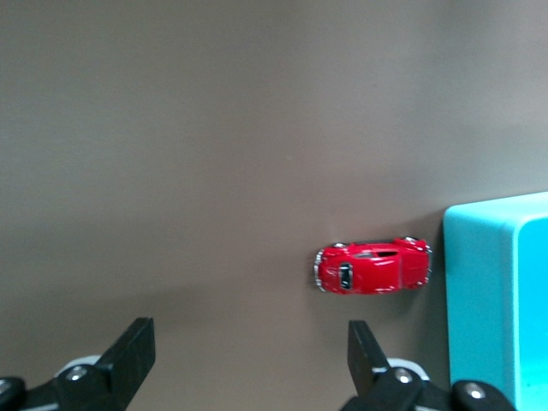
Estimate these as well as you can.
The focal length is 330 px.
If the camera pans right, does the toy leave the frame earlier or later than whatever is at the centre right now? -> later
If the hand sits mid-frame, which side of it, right or left, has more room to spare because of the blue box seen at [495, 237]? -> left
Suppose the image were accidentally flipped left-to-right. On which side of centre would the toy then be, right or left? -> left
To tow the blue box seen at [495, 237] toward the nearer side edge of the picture, do you pull it right? -> yes
